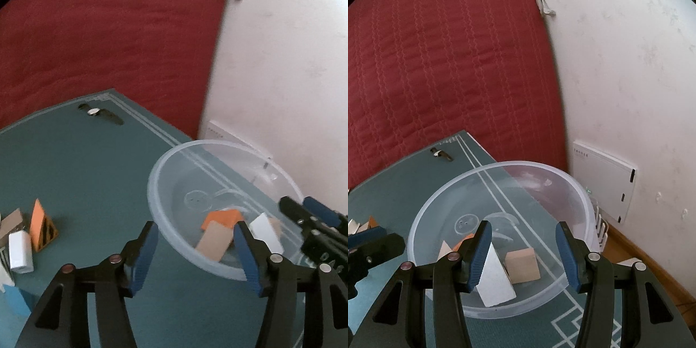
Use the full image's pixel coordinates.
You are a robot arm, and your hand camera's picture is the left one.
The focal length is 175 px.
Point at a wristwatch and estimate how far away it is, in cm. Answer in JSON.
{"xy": [100, 112], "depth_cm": 35.0}
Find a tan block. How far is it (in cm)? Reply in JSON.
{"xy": [214, 243], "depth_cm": 17.7}
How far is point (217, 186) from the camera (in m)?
0.262
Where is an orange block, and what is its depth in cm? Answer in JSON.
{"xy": [223, 217], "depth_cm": 19.7}
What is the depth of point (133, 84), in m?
0.543
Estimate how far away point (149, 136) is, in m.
0.325
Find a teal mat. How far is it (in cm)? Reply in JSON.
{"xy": [83, 164], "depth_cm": 23.6}
